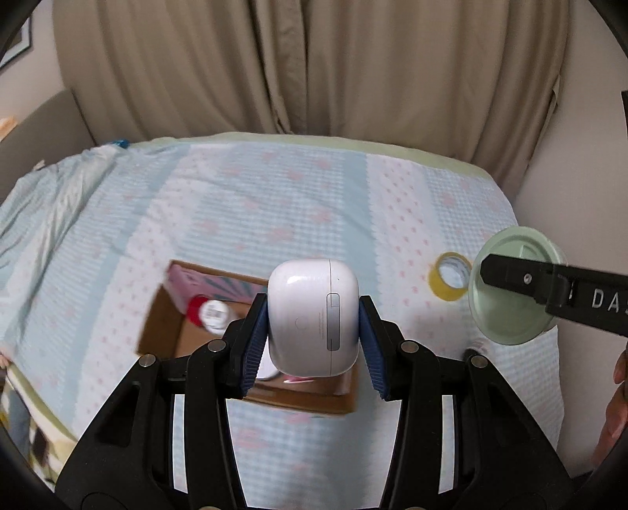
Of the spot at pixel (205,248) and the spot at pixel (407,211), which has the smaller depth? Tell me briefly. Closer: the spot at pixel (205,248)
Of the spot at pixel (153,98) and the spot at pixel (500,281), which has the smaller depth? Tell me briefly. Closer: the spot at pixel (500,281)
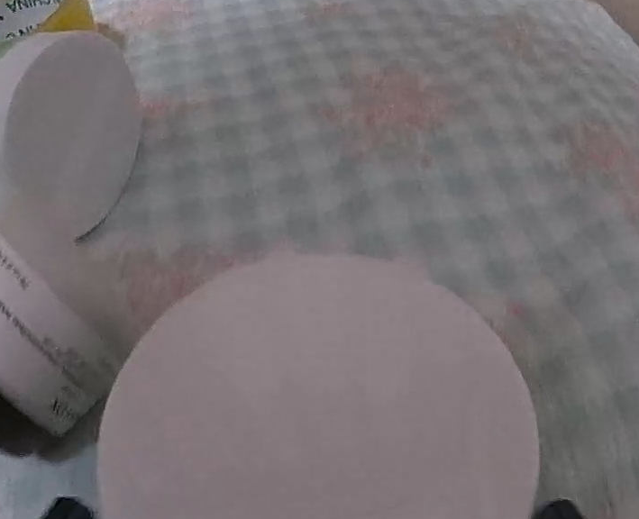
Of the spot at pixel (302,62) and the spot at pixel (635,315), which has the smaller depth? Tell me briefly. Closer: the spot at pixel (635,315)
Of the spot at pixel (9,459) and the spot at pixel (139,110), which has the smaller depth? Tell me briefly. Closer: the spot at pixel (9,459)
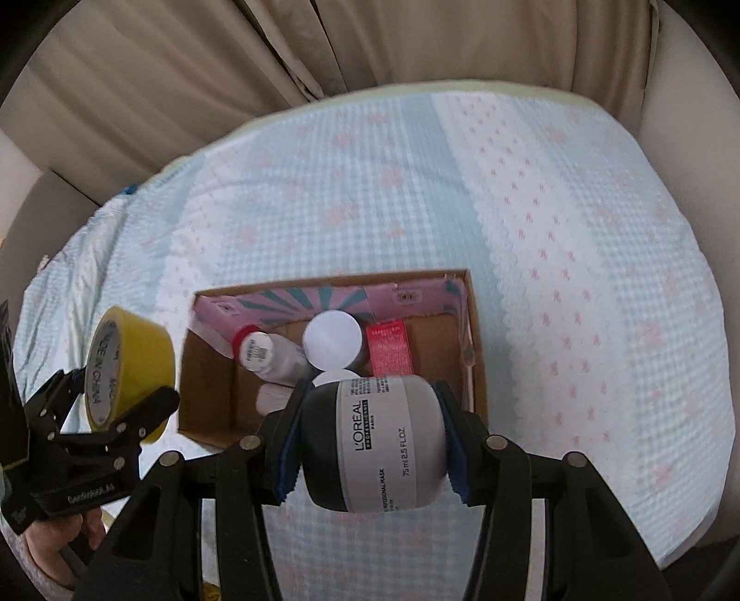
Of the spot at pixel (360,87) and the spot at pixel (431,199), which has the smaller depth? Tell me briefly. Closer: the spot at pixel (431,199)
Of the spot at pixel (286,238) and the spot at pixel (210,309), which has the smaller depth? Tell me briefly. Closer: the spot at pixel (210,309)
